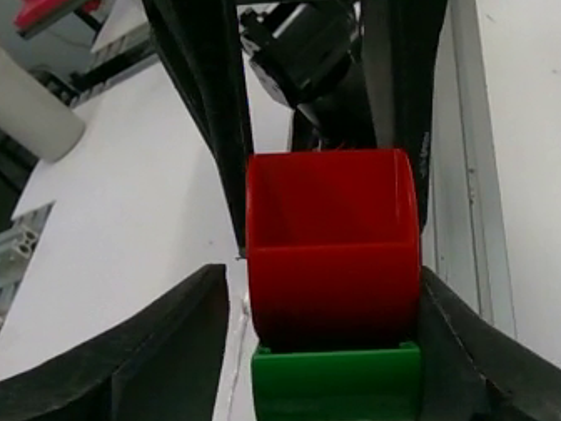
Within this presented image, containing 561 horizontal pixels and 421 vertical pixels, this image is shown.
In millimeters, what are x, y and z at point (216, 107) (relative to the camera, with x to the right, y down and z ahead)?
(-14, -23, 145)

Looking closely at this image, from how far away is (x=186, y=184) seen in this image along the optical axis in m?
0.709

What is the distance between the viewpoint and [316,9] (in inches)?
18.81

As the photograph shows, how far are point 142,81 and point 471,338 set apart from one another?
0.901 metres

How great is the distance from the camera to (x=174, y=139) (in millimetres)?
785

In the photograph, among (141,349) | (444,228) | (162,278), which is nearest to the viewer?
(141,349)

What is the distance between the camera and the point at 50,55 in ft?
9.029

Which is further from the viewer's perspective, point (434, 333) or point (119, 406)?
point (434, 333)

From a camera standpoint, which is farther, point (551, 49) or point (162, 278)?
point (162, 278)

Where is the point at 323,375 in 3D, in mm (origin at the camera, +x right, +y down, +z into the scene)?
(8, 30, 122)

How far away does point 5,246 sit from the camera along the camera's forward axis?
828mm

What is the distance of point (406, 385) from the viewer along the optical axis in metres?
0.120

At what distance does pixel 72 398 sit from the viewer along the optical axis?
76mm

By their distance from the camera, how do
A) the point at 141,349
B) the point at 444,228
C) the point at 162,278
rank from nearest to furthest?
the point at 141,349, the point at 444,228, the point at 162,278

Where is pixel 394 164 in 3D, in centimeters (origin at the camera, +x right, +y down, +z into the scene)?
(2.4, -0.9, 13.3)

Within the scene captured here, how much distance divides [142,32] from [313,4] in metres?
0.657

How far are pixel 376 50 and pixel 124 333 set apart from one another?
0.320 feet

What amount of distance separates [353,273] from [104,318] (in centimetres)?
56.9

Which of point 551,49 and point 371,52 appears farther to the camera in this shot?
point 551,49

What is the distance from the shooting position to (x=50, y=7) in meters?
1.420

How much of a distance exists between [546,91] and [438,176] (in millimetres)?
104

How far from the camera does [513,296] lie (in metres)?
0.397

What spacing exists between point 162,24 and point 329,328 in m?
0.090
